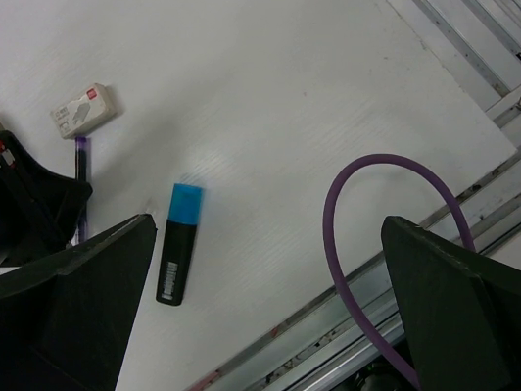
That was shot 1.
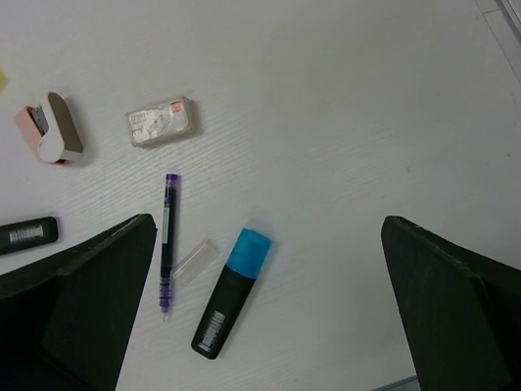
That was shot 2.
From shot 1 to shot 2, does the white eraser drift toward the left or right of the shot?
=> right
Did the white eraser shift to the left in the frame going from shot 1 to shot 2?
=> no
